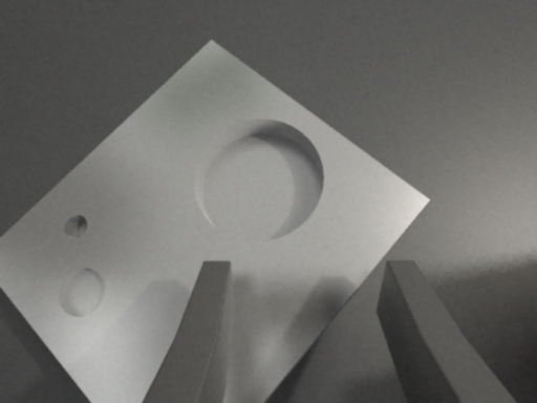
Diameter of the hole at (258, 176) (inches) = 2
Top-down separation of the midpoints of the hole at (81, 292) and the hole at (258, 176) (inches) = 3
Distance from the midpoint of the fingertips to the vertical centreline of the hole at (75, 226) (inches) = 4
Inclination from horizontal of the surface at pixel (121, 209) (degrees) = 0
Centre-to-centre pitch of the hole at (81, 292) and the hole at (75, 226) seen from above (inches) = 1
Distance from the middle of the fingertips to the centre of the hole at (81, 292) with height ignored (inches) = 3
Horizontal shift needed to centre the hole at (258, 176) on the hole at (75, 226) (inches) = 3
